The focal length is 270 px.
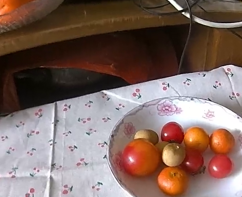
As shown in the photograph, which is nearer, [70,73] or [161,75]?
[70,73]

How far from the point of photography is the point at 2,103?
1.473 ft

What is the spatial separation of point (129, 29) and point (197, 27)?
7.49 inches

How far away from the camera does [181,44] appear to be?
613 millimetres

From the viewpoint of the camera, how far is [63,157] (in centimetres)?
33.5

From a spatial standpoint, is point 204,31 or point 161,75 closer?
point 204,31

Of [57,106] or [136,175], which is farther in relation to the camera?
[57,106]

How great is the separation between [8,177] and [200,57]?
40.0 centimetres

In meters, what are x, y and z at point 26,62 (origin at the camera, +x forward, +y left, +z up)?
(0.459, 0.170, 0.069)

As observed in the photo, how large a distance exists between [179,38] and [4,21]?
1.383 feet

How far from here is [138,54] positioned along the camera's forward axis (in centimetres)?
50.0

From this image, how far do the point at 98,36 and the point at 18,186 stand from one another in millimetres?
315

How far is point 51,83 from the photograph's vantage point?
0.492 meters

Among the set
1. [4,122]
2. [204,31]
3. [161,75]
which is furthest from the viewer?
[161,75]

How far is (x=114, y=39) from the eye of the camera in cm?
49.3

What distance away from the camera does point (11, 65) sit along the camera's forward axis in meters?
0.454

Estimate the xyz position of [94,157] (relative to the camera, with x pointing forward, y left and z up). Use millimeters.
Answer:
(332, 34, -74)

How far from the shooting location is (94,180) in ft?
0.991

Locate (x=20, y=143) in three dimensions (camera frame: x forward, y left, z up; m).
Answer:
(0.360, 0.145, -0.061)

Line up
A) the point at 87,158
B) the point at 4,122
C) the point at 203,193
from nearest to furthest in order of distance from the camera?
1. the point at 203,193
2. the point at 87,158
3. the point at 4,122

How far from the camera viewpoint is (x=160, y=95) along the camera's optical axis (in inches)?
16.21

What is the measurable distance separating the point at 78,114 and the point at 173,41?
344mm

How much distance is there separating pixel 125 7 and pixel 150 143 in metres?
0.232
